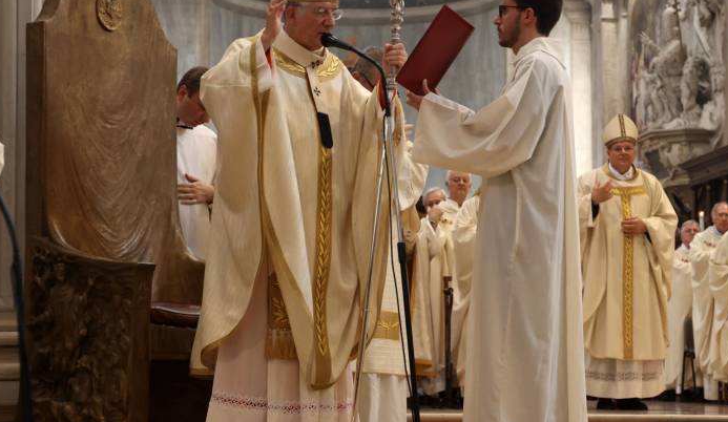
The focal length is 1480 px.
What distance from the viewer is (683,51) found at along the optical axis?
18.1 metres

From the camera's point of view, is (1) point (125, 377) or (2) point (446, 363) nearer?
(1) point (125, 377)

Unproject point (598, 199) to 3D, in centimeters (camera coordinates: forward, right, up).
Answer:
(1024, 162, 8)

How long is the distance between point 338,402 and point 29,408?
7.21ft

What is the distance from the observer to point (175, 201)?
21.6 ft

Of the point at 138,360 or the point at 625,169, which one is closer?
the point at 138,360

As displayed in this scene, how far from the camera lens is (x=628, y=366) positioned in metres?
10.3

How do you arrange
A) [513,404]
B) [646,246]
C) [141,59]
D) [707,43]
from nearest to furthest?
[513,404]
[141,59]
[646,246]
[707,43]

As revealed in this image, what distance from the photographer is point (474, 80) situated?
21.9m

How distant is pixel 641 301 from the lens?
1036 cm

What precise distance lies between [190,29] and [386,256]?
15.1 meters

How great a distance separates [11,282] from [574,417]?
2.47 meters

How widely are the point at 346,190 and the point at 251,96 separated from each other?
0.54 m

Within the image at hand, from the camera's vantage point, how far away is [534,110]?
5341mm

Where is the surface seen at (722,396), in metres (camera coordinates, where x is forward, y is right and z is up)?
(12.47, 3.02, -1.56)

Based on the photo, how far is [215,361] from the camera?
558 cm

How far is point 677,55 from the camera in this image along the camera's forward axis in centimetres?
1812

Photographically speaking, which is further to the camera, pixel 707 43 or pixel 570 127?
pixel 707 43

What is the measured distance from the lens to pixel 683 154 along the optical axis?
17751 mm

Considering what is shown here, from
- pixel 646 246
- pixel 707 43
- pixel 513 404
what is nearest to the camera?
pixel 513 404

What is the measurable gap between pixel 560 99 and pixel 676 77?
13198 mm

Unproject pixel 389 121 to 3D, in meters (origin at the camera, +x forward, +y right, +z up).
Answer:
(4.89, 0.08, 0.30)

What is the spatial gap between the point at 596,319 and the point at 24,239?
5.29 m
